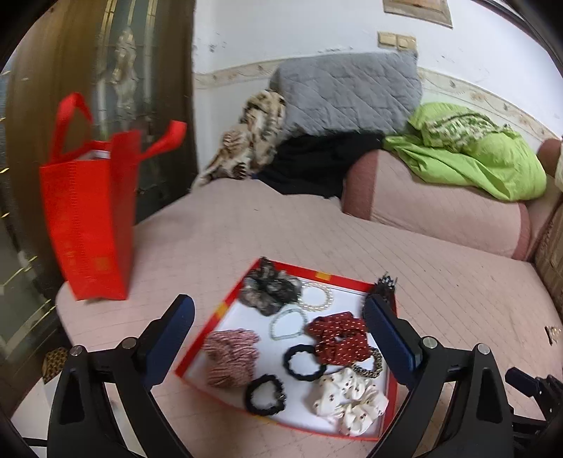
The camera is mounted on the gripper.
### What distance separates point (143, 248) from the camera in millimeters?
Its depth is about 465 mm.

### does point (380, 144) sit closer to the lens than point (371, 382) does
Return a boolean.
False

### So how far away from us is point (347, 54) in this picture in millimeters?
Looks like 575 mm.

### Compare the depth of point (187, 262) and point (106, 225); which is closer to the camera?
Going with point (106, 225).

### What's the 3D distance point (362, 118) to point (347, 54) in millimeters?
~280 mm

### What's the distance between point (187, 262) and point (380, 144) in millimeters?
724 mm or so.

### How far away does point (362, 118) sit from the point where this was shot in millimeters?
Around 652 mm.

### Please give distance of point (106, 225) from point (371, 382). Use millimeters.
roughly 419 mm

